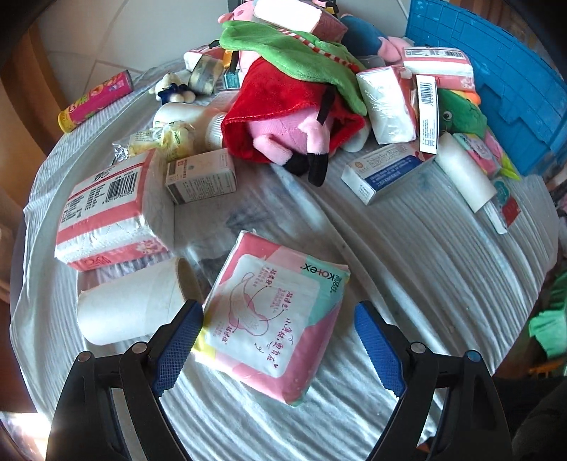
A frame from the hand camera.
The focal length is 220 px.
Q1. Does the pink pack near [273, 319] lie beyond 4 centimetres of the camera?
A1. Yes.

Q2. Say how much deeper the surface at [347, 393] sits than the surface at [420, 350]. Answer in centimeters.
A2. 6.1 centimetres.

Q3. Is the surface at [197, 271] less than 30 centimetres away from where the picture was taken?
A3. Yes.

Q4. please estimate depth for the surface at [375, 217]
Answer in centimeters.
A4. 18.7 centimetres.

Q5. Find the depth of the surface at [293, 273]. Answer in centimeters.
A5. 11.6 centimetres.

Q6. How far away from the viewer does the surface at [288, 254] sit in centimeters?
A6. 12.1 centimetres.

